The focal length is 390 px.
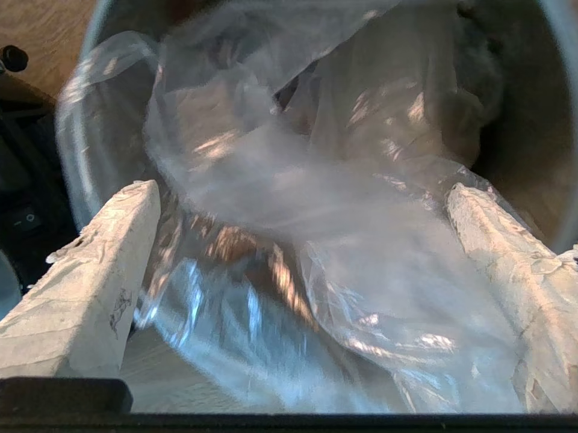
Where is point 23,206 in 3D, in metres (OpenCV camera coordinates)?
(-0.231, -0.009, 0.327)

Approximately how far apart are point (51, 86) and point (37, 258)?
313mm

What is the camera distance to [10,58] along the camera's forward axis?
37.1cm

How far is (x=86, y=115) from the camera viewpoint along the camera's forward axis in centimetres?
16.2

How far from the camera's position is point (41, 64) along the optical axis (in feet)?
1.675

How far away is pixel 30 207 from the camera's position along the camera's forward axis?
33.3 centimetres

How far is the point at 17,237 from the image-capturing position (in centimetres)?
31.1

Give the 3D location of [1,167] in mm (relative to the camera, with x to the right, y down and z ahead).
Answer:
(-243, -42, 318)

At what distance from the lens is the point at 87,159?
0.168 metres

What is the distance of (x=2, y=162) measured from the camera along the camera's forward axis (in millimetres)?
320

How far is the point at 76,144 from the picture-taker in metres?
0.163

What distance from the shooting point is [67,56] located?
49.7 cm

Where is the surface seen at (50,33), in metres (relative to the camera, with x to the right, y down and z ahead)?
(-0.310, -0.238, 0.492)
